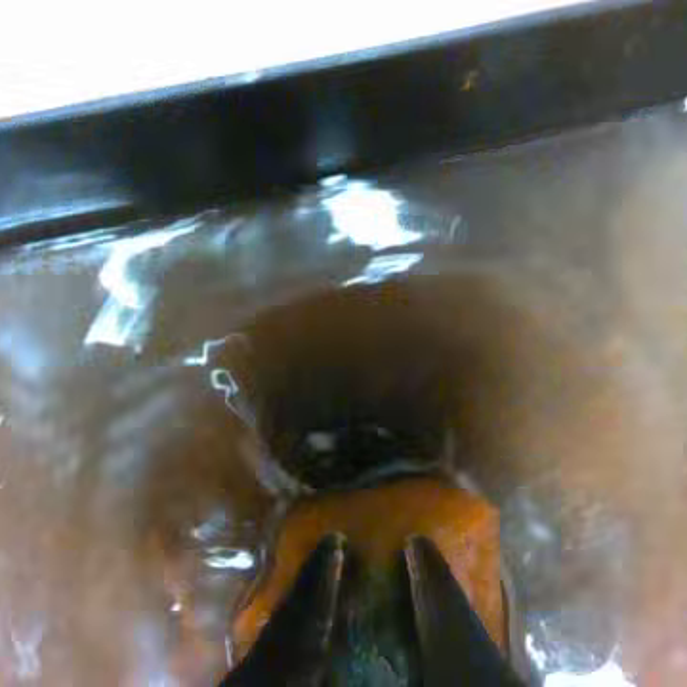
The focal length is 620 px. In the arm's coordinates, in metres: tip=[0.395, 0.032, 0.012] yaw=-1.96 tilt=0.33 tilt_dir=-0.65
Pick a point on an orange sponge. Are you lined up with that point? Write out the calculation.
Orange sponge: pixel (376, 554)
Going straight down, the gripper lands at: (370, 568)
Error right in the picture ~ 0.000 m
Error up in the picture ~ 0.004 m
Picture right, in the arm's axes = (cos(yaw), sin(yaw)) = (cos(-1.96), sin(-1.96)) = (-0.379, -0.925)
Picture up, in the arm's axes = (-sin(yaw), cos(yaw)) = (0.925, -0.379)
Move = error right * picture right + error up * picture up = 0.000 * (-0.379, -0.925) + 0.004 * (0.925, -0.379) = (0.004, -0.002) m
Target = tip + move = (0.395, 0.032) + (0.004, -0.002) = (0.399, 0.030) m
Length of the move = sqrt(0.004**2 + (-0.002)**2) = 0.004 m
Lined up (within 0.02 m)? 0.004 < 0.02, so yes
